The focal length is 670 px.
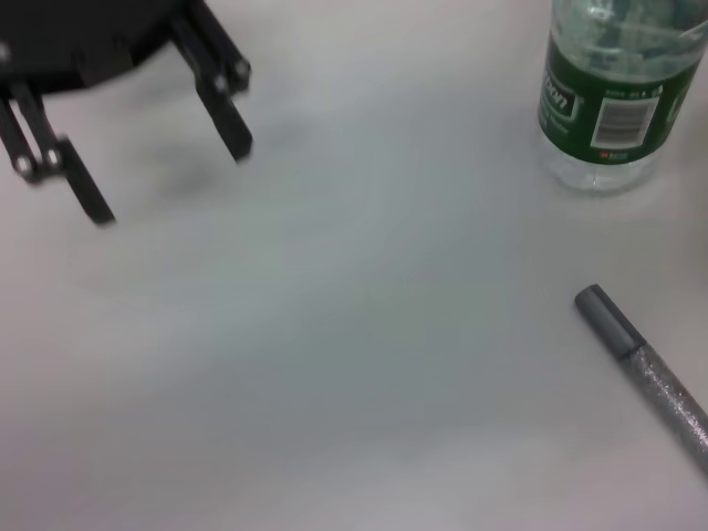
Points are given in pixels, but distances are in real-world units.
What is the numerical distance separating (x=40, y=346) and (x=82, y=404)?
0.039m

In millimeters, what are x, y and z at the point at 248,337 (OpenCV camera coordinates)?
(-52, 33, 309)

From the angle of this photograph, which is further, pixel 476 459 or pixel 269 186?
pixel 269 186

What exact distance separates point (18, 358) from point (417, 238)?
0.197m

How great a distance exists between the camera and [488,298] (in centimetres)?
30.3

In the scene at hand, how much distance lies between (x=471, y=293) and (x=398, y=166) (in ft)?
0.260

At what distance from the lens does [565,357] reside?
287 millimetres

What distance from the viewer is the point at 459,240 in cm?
31.8

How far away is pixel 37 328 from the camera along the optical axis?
0.325 m

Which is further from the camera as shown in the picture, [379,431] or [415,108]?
[415,108]

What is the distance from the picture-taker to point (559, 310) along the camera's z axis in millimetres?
297

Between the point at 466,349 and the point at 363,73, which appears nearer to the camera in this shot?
the point at 466,349

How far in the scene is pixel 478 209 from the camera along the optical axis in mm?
324

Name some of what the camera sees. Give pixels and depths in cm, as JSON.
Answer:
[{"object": "bottle", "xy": [614, 95], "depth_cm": 25.8}, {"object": "art knife", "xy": [653, 377], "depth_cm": 26.8}]

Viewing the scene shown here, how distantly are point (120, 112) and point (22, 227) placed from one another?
0.271ft

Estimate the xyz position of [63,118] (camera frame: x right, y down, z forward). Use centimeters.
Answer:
(-16.9, -8.4, 38.3)

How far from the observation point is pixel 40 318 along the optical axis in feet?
1.074

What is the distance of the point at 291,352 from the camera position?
30.3 centimetres
